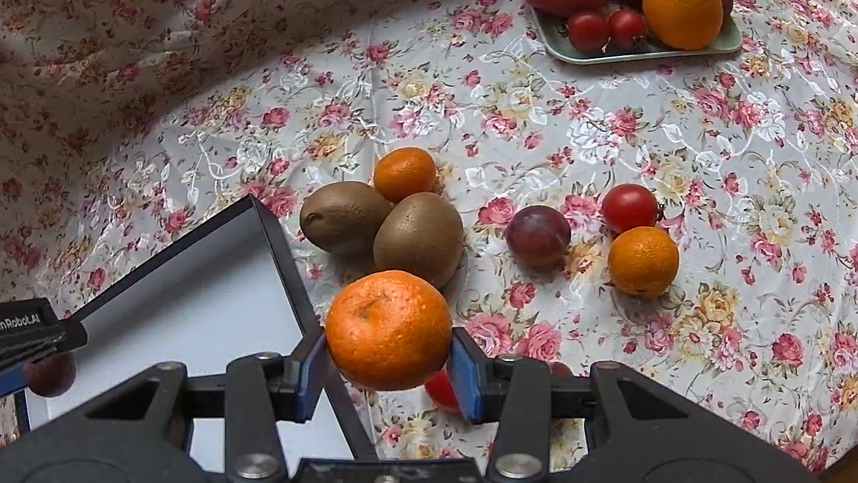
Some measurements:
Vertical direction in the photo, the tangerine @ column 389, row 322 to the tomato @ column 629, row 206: up.
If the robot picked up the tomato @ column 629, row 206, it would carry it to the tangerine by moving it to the left in the frame.
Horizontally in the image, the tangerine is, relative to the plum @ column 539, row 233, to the left.
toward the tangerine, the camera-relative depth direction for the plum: closer
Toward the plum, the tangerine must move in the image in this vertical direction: up.
